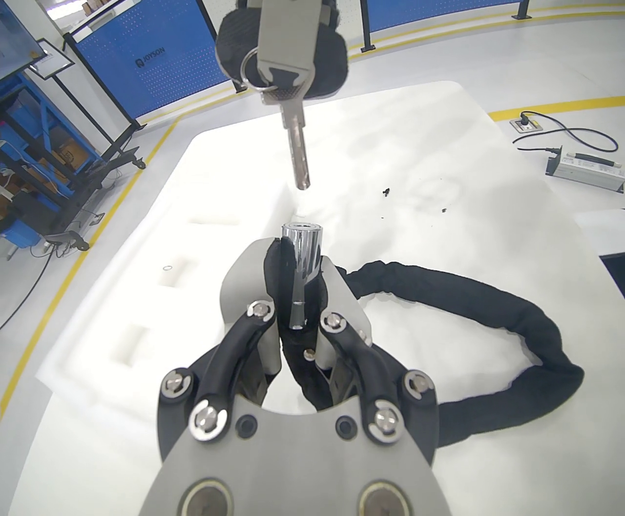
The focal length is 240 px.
<question>Give me the depth of the silver key at (x=298, y=146).
1) 28 cm
2) 17 cm
3) 10 cm
4) 46 cm</question>
<answer>3</answer>
<question>Could you estimate how far the spot at (x=68, y=379) is from the camera?
1) 13 cm
2) 37 cm
3) 22 cm</question>
<answer>3</answer>
<question>What is the distance between the camera and the spot at (x=363, y=16)?
1) 874 cm
2) 1813 cm
3) 422 cm
4) 203 cm</question>
<answer>4</answer>
<question>the depth at the spot at (x=70, y=142)?
1) 1001 cm
2) 476 cm
3) 226 cm
4) 2108 cm</question>
<answer>3</answer>
<question>Please tell me the depth of the spot at (x=420, y=70) as seen from the camera.
1) 183 cm
2) 299 cm</question>
<answer>1</answer>
<question>what's the real distance the silver key at (x=298, y=146) to the spot at (x=105, y=30)
1) 376 cm
2) 579 cm</question>
<answer>1</answer>
<question>the depth at the spot at (x=82, y=132)?
1) 240 cm
2) 373 cm
3) 99 cm
4) 154 cm</question>
<answer>1</answer>
